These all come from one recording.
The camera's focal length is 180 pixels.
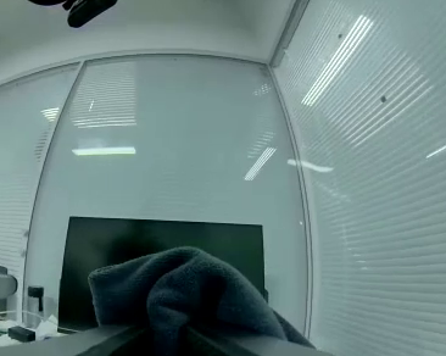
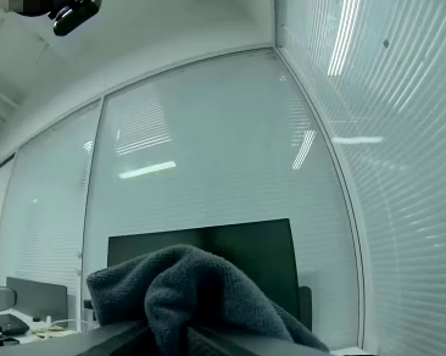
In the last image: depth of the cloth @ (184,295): 7 cm
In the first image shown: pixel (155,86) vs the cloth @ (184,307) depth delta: 94 cm
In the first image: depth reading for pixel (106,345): 4 cm
